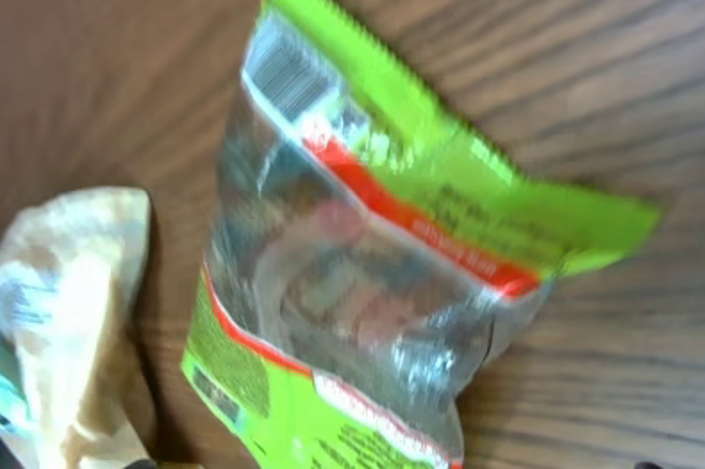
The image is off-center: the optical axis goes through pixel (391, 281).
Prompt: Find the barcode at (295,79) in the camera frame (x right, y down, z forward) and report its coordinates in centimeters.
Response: (-2.9, -6.1, 17.4)

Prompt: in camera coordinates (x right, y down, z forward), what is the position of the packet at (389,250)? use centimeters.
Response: (0.0, -0.9, 16.8)

